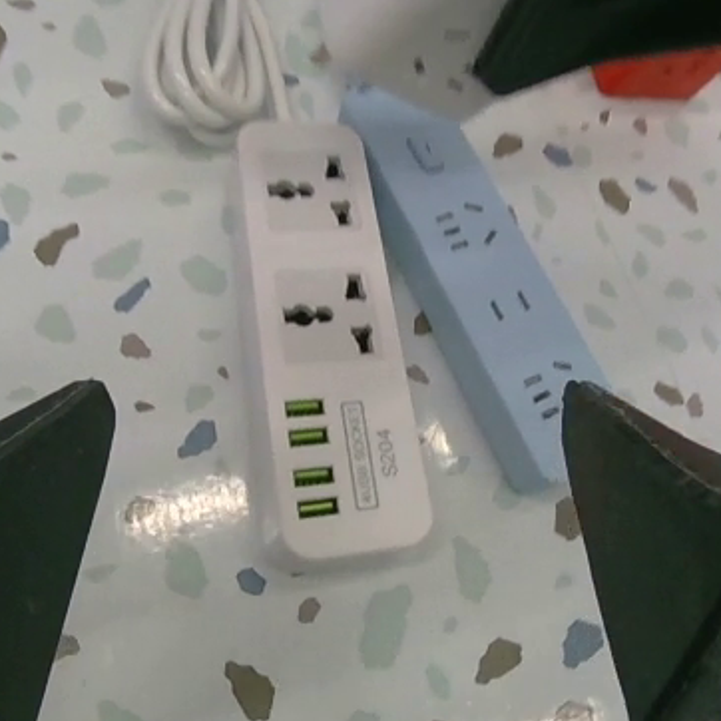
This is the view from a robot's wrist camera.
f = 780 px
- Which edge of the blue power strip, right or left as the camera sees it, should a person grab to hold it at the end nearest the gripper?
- left
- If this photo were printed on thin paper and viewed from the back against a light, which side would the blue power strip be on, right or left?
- left
